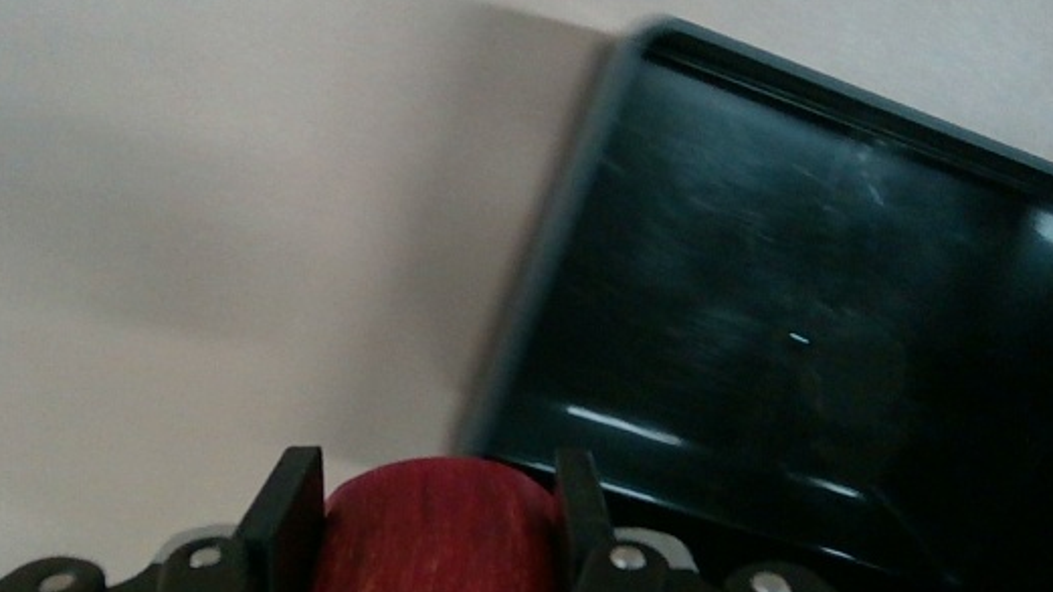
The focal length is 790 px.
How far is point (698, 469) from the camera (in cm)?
42.9
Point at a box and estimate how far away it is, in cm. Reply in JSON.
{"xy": [803, 314], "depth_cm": 40.4}
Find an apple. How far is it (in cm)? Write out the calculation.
Pixel: (441, 572)
Endpoints: (316, 576), (564, 576)
Apparent size = 564 - 316 = 248 px
Physical size ≈ 4.1 cm
Distance = focal length · physical size / apparent size = 790 · 4.1 / 248 = 13.1 cm
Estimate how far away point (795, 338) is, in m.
0.41
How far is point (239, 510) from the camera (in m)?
0.44
